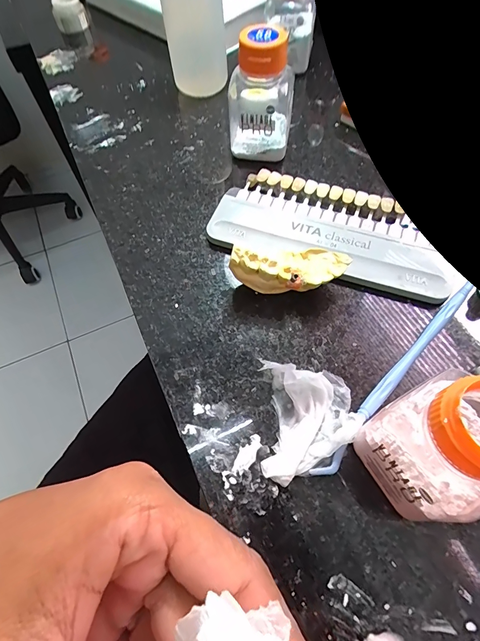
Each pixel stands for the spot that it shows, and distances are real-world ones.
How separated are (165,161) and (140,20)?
1.101ft

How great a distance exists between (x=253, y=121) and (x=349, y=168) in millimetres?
78

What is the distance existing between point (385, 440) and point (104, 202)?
0.23 m

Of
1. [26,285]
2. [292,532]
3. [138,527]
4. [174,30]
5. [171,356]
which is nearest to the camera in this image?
[138,527]

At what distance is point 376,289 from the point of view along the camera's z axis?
199mm

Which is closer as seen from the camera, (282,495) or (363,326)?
(282,495)

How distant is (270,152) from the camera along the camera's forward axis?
249 millimetres

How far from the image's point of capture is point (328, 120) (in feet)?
0.93

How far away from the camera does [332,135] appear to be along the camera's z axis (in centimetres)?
27.4

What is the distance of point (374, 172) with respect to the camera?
250 mm

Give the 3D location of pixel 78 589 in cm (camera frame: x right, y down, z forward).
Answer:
(-4.3, 7.2, 9.2)

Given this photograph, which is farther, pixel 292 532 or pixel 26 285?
pixel 26 285

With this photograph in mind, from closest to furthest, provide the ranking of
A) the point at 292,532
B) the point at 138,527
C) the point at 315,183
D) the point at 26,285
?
the point at 138,527 < the point at 292,532 < the point at 315,183 < the point at 26,285

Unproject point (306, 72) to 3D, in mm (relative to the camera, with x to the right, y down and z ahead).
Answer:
(61, -227, 317)

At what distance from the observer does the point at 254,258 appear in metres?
0.18

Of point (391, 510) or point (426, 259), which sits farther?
point (426, 259)

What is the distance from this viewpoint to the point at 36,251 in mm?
1233

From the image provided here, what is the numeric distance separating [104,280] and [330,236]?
3.484 ft

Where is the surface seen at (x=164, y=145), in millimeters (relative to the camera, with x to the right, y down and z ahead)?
(-59, -137, 270)

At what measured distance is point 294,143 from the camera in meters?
0.27

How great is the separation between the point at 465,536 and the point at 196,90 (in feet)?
1.19

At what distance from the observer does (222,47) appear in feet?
0.94

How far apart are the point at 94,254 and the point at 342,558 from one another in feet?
4.07
